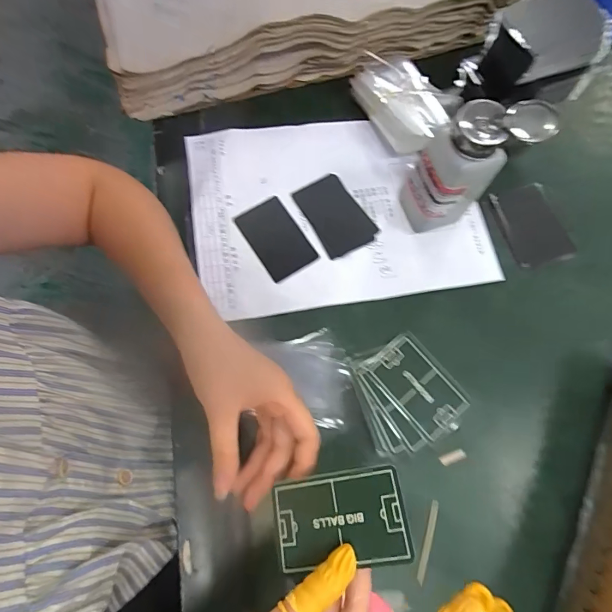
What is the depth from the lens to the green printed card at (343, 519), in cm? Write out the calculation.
Opposite edges: (276, 528), (405, 511)
Actual size across the view ≈ 8.2 cm
Size in pixels = √((405 - 276)² + (528 - 511)²) = 130 px
Focal length ≈ 400 px
Depth = focal length · actual size / size in pixels = 400 · 8.2 / 130 = 25.2 cm
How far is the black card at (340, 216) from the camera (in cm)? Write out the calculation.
Opposite edges: (315, 181), (358, 249)
Actual size across the view ≈ 8.4 cm
Size in pixels = √((358 - 315)² + (249 - 181)²) = 80 px
Depth = focal length · actual size / size in pixels = 400 · 8.4 / 80 = 42.0 cm
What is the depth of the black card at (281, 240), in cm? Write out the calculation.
Opposite edges: (254, 206), (298, 271)
Actual size across the view ≈ 8.0 cm
Size in pixels = √((298 - 254)² + (271 - 206)²) = 78 px
Depth = focal length · actual size / size in pixels = 400 · 8.0 / 78 = 41.0 cm
